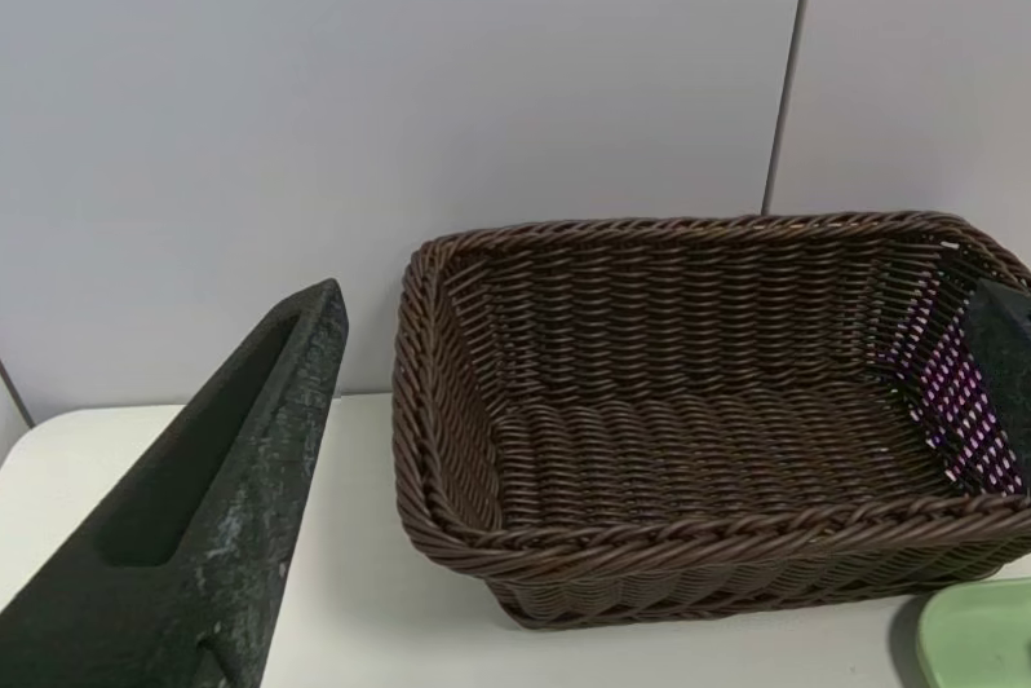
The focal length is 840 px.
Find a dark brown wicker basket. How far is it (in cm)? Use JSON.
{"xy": [700, 444], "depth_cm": 43.9}
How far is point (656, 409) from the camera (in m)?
0.458
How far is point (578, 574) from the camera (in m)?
0.278
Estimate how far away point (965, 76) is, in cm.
40.4
